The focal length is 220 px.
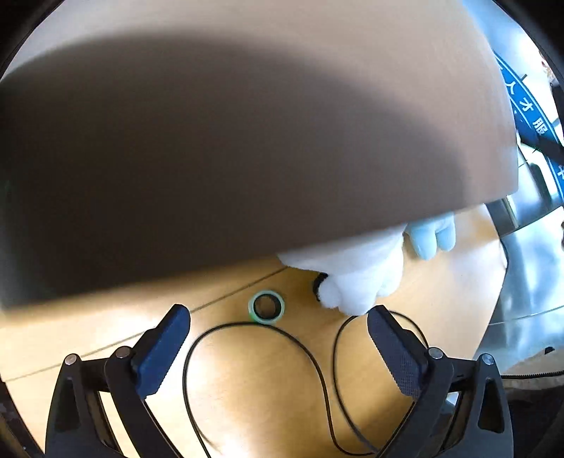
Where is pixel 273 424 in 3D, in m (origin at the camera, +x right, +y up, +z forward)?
(-0.008, -0.218, 0.186)

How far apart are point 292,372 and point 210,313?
0.12 meters

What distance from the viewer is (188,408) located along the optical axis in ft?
0.57

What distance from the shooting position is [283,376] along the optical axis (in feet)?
0.69

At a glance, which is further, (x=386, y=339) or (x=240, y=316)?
(x=240, y=316)

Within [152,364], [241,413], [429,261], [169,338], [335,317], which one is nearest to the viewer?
[152,364]

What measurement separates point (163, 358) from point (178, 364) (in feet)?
0.51

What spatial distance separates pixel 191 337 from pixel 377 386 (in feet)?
0.84

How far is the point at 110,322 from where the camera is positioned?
177 mm

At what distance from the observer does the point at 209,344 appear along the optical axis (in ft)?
0.67

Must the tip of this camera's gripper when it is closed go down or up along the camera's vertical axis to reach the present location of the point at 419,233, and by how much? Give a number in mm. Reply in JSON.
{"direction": "up", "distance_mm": 44}

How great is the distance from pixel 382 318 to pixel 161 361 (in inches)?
4.14

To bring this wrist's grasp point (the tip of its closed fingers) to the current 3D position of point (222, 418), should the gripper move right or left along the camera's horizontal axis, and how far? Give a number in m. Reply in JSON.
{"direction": "left", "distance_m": 0.065}

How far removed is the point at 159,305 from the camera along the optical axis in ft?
0.66

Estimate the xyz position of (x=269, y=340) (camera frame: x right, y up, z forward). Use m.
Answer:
(-0.012, -0.112, 0.222)

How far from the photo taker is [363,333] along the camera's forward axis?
0.821ft

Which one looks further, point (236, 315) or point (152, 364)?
point (236, 315)

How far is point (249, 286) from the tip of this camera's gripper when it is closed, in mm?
113

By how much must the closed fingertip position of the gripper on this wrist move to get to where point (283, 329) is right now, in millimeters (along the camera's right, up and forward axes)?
(4, -67, 100)

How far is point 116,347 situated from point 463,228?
27.45 inches

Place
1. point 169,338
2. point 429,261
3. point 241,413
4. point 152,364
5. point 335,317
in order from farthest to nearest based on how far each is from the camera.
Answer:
1. point 429,261
2. point 335,317
3. point 241,413
4. point 169,338
5. point 152,364

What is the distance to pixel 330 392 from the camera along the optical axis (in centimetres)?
21.6

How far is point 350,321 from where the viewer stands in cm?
25.1

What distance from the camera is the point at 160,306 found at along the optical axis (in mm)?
201

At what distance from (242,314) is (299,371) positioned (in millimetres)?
96

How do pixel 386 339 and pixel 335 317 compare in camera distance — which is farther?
pixel 335 317

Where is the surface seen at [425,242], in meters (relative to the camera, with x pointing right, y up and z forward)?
(0.208, -0.004, 0.259)
